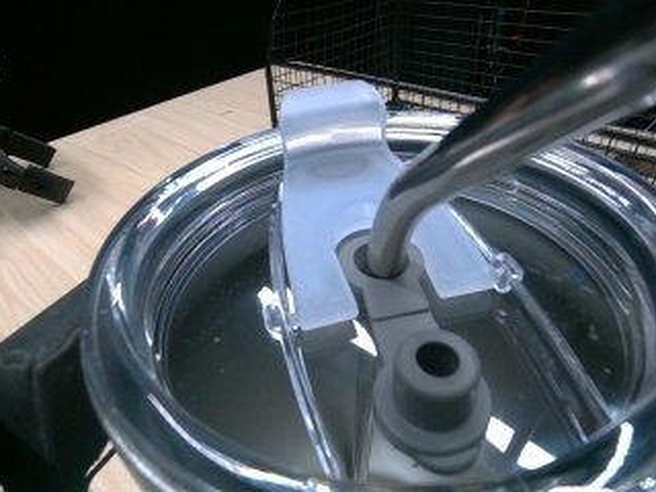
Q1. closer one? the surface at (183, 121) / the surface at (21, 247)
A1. The surface at (21, 247).

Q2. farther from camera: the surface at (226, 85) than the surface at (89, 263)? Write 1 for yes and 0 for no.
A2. 1

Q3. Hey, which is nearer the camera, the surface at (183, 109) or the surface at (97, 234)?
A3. The closer one is the surface at (97, 234).

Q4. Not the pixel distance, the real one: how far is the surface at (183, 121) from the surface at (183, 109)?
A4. Just about 4.5 centimeters.

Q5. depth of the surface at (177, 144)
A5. Roughly 49.8 centimeters.

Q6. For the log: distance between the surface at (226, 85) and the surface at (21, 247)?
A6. Just about 39.6 centimeters.

